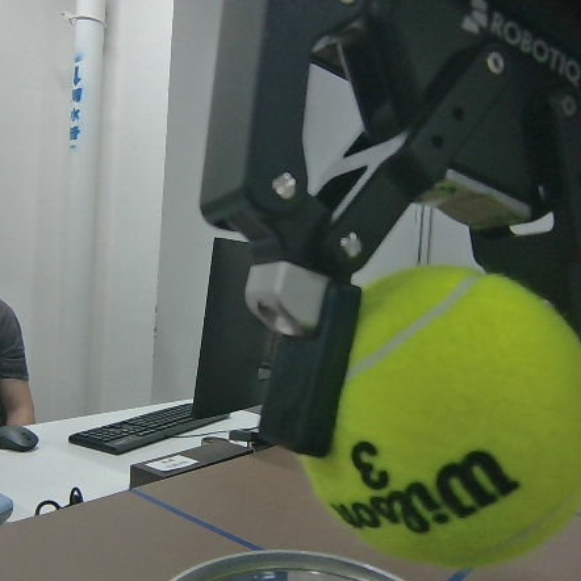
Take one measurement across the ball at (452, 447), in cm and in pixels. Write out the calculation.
True size ≈ 6.8 cm
Edges: (411, 558), (515, 281)
Size in pixels = √((515 − 411)² + (558 − 281)²) = 296 px
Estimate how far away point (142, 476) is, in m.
0.98
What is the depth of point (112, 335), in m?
2.59
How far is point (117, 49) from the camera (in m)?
2.57
